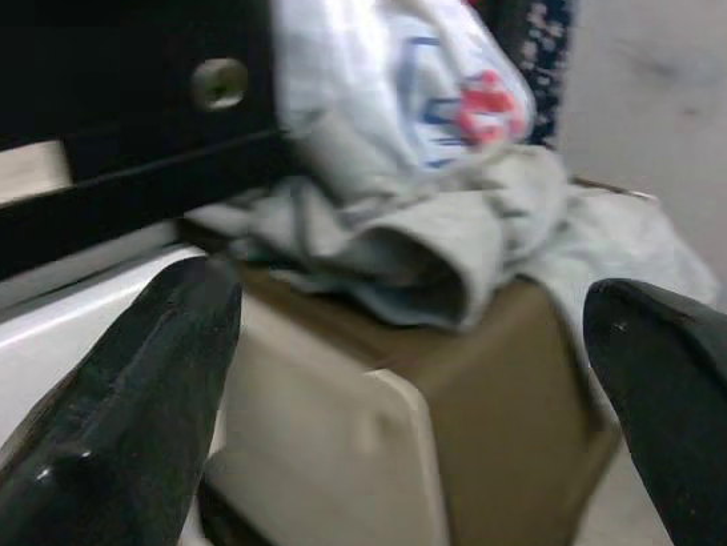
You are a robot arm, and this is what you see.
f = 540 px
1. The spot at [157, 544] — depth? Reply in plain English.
The z-distance from the camera to the spot at [157, 544] is 70 mm.
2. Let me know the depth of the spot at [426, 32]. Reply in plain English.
The camera is separated from the spot at [426, 32] by 383 mm.
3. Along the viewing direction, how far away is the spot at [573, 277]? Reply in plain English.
The spot at [573, 277] appears at a camera distance of 339 mm.
